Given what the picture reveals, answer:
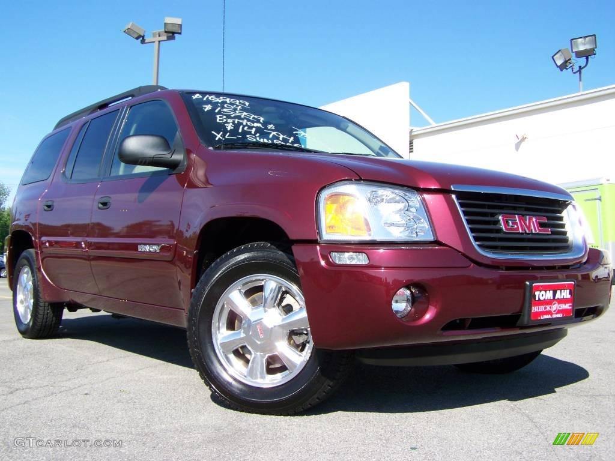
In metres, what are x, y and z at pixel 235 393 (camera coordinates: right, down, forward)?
(-0.34, 0.77, 2.81)

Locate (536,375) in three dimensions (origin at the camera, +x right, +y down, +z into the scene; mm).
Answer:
(1400, 886, 3646)

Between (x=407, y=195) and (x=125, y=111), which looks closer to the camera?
(x=407, y=195)

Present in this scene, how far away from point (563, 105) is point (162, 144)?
15863 millimetres

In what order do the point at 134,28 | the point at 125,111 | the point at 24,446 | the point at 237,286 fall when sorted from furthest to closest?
the point at 134,28
the point at 125,111
the point at 237,286
the point at 24,446

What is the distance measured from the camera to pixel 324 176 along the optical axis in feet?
8.64

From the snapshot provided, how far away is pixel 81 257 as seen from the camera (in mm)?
4215

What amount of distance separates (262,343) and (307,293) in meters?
0.42

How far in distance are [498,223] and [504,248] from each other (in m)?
0.12

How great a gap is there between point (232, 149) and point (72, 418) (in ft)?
5.14

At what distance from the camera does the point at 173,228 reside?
3.30m

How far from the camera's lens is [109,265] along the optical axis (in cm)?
388

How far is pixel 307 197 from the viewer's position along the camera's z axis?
2.62 meters

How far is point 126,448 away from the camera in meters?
2.40

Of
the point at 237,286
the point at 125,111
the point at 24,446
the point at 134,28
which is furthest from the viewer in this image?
the point at 134,28

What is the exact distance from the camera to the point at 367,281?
2414 mm

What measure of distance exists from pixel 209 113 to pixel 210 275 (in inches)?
45.2

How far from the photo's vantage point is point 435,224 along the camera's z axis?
2.56 m

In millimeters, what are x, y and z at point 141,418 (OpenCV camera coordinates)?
(-775, 876, 2787)

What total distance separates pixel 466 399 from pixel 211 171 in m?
1.78

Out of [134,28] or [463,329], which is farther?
[134,28]

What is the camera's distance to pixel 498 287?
8.36 ft

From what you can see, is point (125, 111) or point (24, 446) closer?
point (24, 446)
